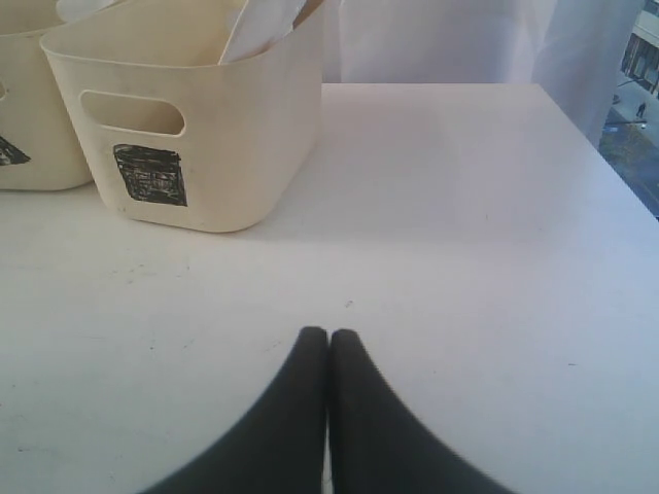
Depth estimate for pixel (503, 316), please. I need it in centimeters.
32.7 centimeters
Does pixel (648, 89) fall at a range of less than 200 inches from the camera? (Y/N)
Y
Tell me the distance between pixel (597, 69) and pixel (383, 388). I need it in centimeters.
82.8 centimeters
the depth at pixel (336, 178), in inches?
19.0 inches
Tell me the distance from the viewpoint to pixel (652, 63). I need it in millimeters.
2496 millimeters
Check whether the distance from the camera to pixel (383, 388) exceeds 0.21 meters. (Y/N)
N
